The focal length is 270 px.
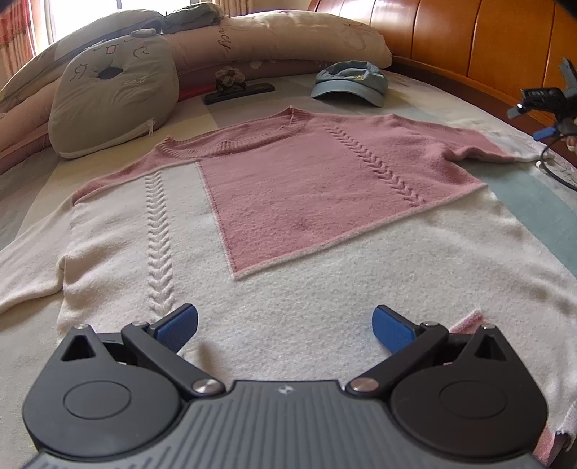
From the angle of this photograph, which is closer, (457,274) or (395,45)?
(457,274)

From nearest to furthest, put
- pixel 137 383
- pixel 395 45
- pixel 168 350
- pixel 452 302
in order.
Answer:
1. pixel 137 383
2. pixel 168 350
3. pixel 452 302
4. pixel 395 45

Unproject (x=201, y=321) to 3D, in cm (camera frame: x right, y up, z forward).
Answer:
(-5.3, -4.9, 15.6)

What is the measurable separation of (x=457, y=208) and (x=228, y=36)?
67.4 cm

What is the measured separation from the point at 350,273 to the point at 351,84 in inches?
17.47

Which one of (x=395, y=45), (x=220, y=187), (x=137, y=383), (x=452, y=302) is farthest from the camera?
(x=395, y=45)

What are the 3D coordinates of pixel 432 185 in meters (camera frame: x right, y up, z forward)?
(0.152, 0.060, 0.245)

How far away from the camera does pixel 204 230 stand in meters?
0.217

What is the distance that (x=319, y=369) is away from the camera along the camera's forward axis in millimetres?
131

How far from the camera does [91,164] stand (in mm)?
352

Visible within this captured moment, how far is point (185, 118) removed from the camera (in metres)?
0.454

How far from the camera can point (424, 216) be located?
0.707ft

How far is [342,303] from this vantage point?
0.161 metres

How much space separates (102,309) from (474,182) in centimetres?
37.7

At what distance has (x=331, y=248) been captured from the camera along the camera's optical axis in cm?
19.4

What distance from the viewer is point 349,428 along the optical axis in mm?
45

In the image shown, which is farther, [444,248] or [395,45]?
[395,45]

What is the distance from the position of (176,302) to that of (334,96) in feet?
1.681

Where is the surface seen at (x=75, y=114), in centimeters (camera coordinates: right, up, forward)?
(-41.7, 25.5, 36.1)

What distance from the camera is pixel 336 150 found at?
0.299m

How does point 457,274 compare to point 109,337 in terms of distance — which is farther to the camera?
point 457,274

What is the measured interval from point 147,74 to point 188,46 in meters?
0.192

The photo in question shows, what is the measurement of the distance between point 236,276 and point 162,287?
0.055 m
